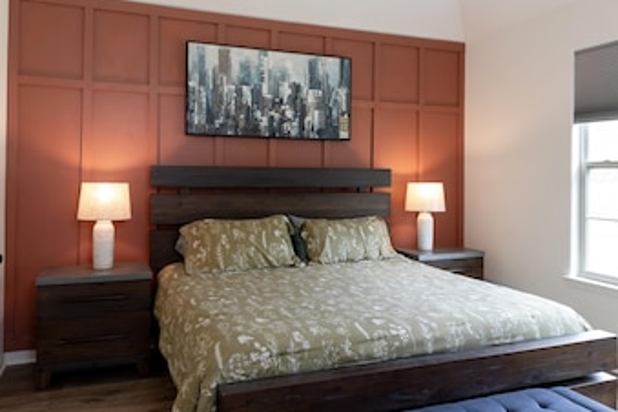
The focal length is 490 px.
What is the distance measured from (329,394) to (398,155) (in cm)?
311

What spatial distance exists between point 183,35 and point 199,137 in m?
0.83

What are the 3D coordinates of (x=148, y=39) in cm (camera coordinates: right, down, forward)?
(-127, -132, 377)

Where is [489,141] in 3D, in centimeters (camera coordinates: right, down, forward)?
(169, -62, 466)

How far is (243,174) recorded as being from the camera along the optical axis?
3.98m

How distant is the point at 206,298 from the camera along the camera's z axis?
2671mm

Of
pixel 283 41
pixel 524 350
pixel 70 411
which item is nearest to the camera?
pixel 524 350

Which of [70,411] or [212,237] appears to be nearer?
[70,411]

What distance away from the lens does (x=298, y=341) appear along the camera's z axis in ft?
6.66

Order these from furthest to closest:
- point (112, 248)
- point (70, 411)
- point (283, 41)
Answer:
point (283, 41), point (112, 248), point (70, 411)

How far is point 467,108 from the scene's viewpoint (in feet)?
16.1

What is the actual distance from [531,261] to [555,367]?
206cm

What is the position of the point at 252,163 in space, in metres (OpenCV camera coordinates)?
(-0.49, -0.37, 4.14)

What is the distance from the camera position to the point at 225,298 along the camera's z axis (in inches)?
105

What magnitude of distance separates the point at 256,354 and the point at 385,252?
7.26ft

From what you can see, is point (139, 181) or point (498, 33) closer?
point (139, 181)

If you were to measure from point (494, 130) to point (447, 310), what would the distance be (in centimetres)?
268

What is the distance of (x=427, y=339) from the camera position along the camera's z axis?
7.28 ft

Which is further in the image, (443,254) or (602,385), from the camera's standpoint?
(443,254)

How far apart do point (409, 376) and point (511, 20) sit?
3.55 meters

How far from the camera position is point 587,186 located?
3.91 metres

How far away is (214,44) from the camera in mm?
3913

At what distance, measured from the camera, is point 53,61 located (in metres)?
3.52
